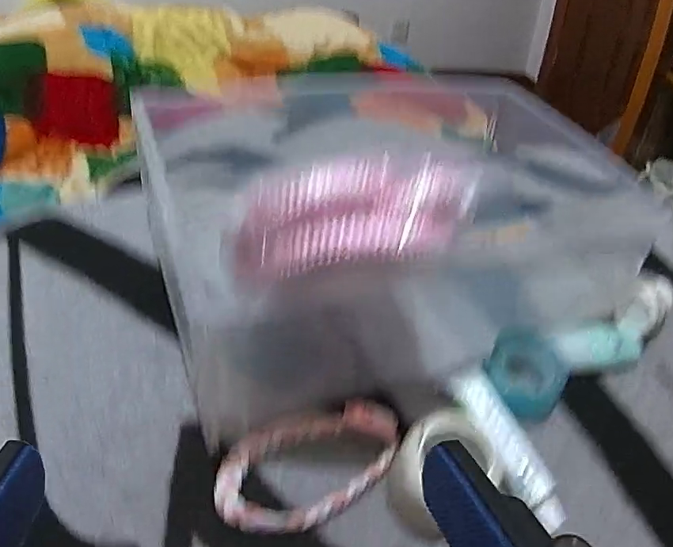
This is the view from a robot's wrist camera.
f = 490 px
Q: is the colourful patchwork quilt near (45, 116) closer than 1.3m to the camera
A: Yes
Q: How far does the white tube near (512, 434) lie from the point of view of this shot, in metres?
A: Approx. 0.178m
